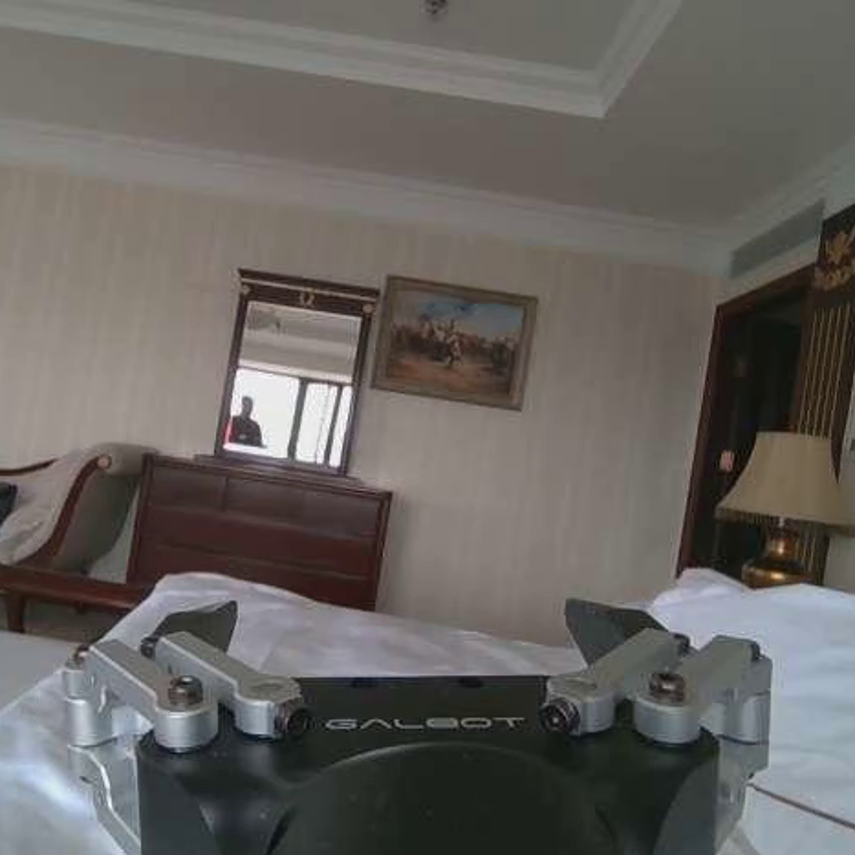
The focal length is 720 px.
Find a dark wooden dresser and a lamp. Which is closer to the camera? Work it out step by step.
Dark wooden dresser: pixel (297, 531), depth ≈ 331.2 cm
Lamp: pixel (786, 489), depth ≈ 240.9 cm
Depths: 240.9 < 331.2
Answer: lamp
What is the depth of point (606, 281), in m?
3.83
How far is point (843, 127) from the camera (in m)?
2.68
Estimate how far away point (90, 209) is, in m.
3.83
